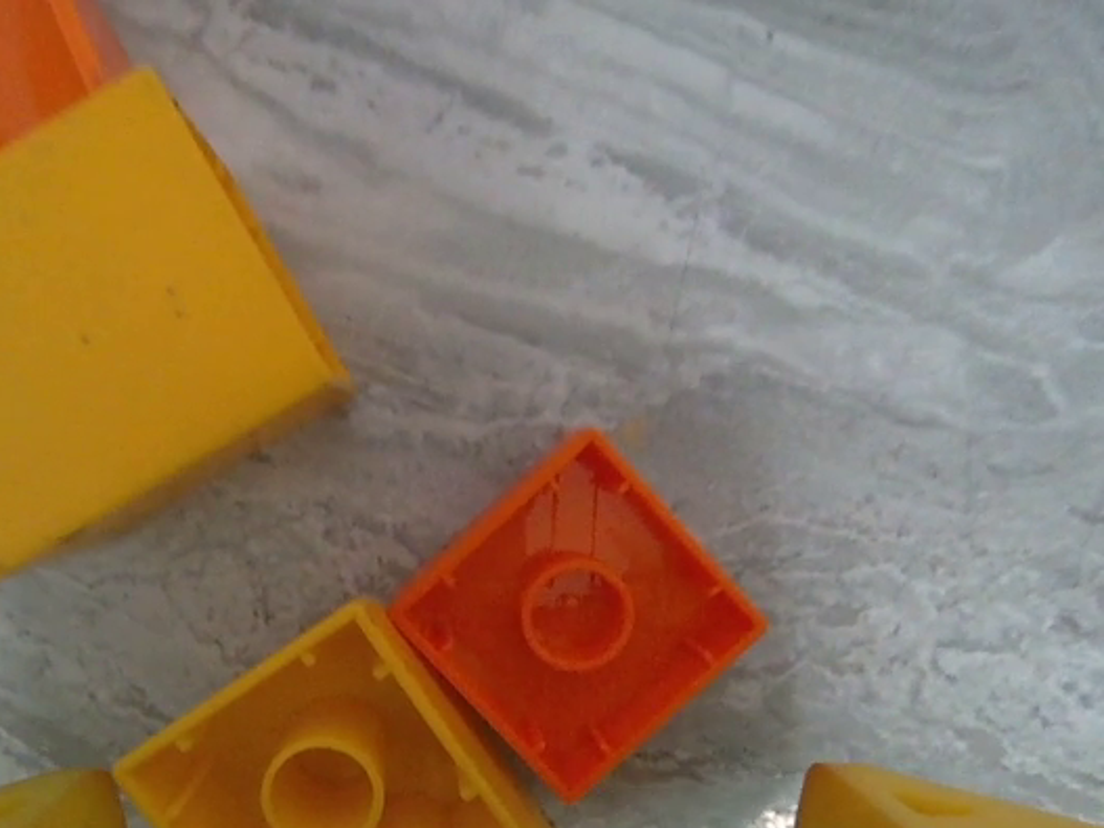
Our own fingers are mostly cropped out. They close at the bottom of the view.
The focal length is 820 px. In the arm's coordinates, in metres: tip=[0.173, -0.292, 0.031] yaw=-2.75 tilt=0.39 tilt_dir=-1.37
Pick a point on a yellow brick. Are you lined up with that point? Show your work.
Yellow brick: pixel (78, 325)
Where the gripper would land: (455, 813)
Gap right in the picture ≈ -0.034 m
Gap up in the picture ≈ 0.052 m
Picture right, in the arm's axes = (cos(yaw), sin(yaw)) = (cos(-2.75), sin(-2.75)) = (-0.924, -0.382)
Picture up, in the arm's axes = (-sin(yaw), cos(yaw)) = (0.382, -0.924)
Move = gap right · picture right + gap up · picture up = -0.034 · (-0.924, -0.382) + 0.052 · (0.382, -0.924) = (0.051, -0.035) m
Target = tip + move = (0.173, -0.292) + (0.051, -0.035) = (0.224, -0.327) m
Length of the move = √(0.051² + (-0.035)²) = 0.062 m
Lined up (within 0.02 m)? 0.062 ≥ 0.02, so no
